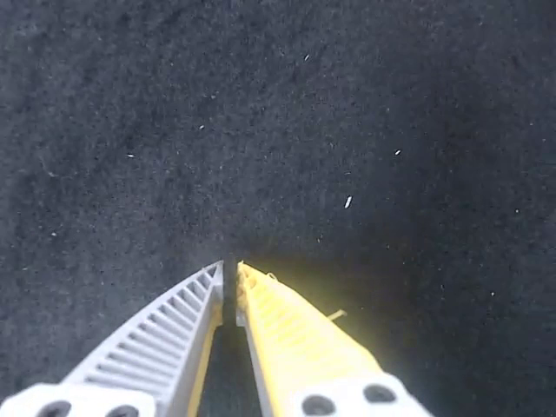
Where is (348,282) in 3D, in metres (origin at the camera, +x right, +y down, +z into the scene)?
(0.026, 0.027, 0.141)

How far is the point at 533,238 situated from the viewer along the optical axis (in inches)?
5.85

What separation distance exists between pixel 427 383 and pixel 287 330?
0.248 feet

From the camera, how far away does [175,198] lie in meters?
0.139

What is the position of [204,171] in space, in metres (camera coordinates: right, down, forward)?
(-0.026, -0.013, 0.140)

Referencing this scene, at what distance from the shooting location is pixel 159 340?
0.091m

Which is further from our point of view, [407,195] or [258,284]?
[407,195]

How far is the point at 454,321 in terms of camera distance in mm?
142

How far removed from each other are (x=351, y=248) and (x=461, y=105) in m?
0.069

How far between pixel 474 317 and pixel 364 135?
3.06 inches

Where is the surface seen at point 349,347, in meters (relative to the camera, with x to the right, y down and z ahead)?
(0.016, 0.031, 0.087)

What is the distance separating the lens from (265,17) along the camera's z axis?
0.146 metres

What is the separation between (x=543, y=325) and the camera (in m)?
0.145

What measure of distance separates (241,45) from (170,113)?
0.119 ft

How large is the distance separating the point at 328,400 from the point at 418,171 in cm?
9.8

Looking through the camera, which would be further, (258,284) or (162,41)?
(162,41)

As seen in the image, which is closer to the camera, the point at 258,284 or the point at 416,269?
the point at 258,284

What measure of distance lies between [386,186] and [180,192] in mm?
75

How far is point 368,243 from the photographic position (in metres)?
0.142

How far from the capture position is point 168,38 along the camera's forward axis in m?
0.143

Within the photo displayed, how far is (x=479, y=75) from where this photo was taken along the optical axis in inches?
5.97
